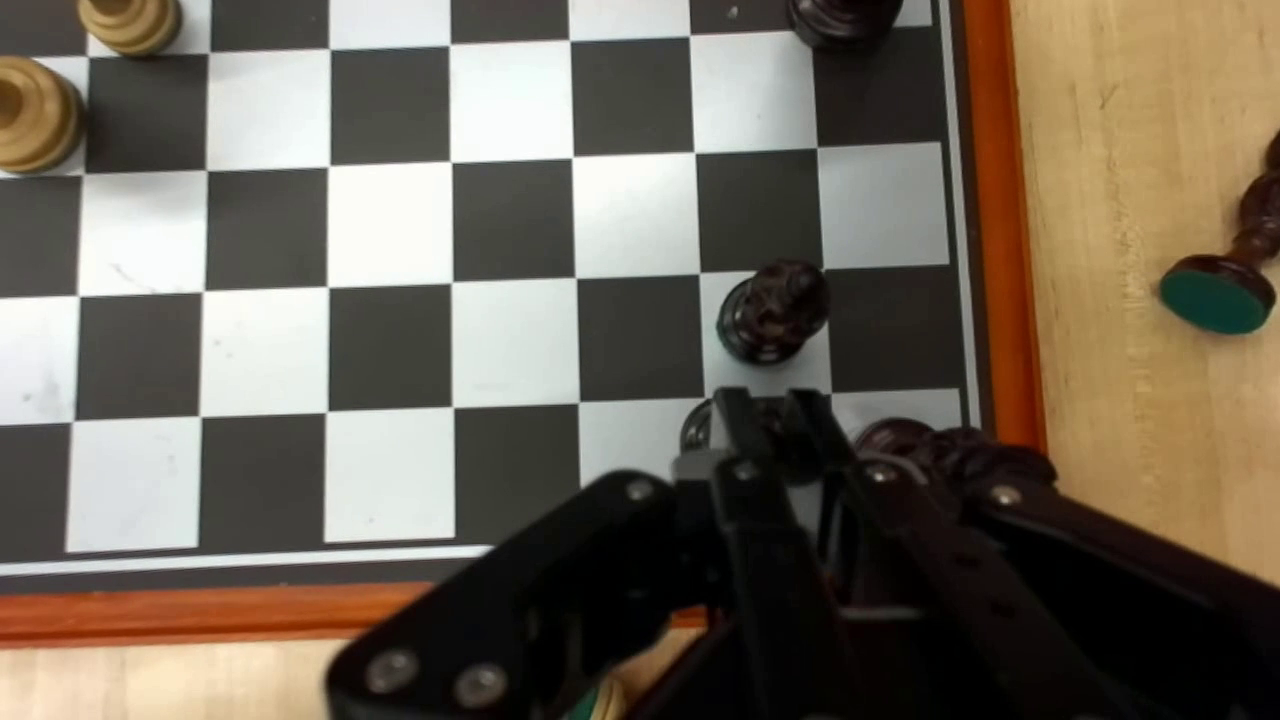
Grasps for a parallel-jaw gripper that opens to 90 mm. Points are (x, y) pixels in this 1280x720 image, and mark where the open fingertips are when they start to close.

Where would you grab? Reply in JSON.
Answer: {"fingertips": [[724, 254], [822, 371]]}

